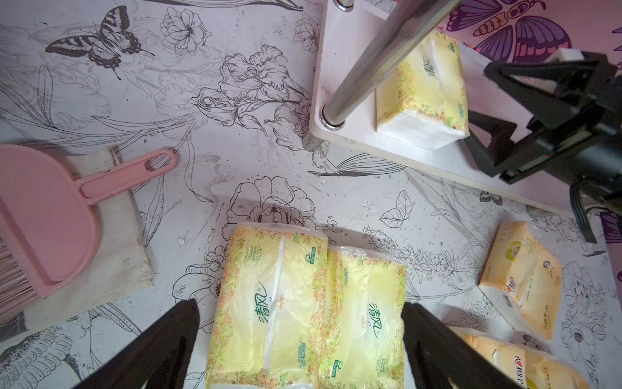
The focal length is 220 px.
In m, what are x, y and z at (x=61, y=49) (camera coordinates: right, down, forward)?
(-0.241, -0.133, 0.218)

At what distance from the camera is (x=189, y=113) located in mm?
246

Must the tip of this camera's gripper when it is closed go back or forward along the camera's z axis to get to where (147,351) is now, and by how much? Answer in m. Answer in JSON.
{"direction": "back", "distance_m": 0.029}

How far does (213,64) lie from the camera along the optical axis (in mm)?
269

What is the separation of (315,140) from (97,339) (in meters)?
0.265

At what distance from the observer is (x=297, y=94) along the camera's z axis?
0.299 m

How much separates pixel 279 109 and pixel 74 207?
0.223 meters

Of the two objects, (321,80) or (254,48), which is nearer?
(321,80)

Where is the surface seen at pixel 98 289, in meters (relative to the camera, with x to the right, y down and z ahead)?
(-0.171, 0.078, 0.184)

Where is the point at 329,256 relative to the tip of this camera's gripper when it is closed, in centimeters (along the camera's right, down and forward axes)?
(2.7, 0.8, 11.0)

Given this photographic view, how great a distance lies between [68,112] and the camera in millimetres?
209

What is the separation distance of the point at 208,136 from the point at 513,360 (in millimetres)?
440

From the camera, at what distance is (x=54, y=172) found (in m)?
0.184

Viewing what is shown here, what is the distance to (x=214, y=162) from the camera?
0.799 feet

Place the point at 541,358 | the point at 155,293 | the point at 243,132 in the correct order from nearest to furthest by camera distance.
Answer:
the point at 155,293 < the point at 243,132 < the point at 541,358

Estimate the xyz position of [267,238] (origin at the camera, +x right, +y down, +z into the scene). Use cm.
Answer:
(-3.1, 4.1, 20.1)

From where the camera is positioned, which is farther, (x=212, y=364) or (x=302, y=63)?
(x=302, y=63)

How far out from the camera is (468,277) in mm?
326

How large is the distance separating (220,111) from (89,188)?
14.3cm

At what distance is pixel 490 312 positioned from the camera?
32.5 cm

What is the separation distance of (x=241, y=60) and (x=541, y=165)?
0.342 meters

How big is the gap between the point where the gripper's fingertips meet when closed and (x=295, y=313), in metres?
0.113

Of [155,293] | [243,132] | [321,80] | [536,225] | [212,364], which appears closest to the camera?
[212,364]

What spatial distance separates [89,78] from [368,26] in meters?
0.320

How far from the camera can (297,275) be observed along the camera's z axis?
20.1 centimetres

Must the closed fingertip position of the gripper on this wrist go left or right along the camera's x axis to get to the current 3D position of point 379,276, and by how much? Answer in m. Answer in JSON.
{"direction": "right", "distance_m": 0.073}

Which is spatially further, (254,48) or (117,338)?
(254,48)
